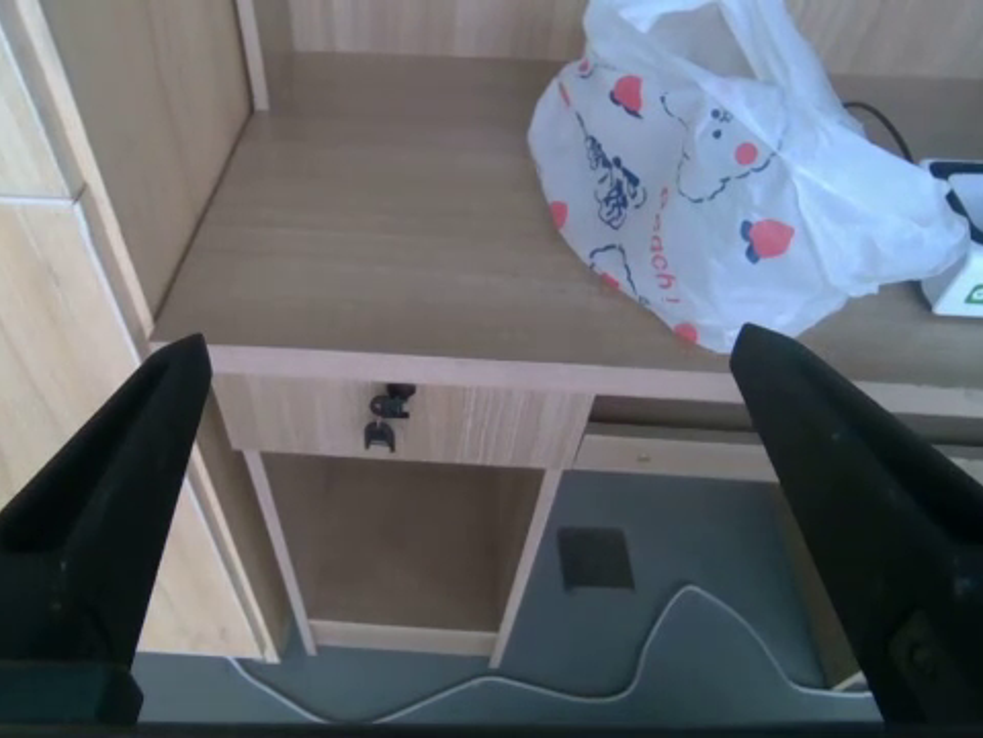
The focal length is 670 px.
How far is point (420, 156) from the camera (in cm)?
59.4
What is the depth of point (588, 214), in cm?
47.9
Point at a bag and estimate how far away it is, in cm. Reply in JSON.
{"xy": [713, 167], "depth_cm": 36.5}
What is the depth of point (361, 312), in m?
0.476
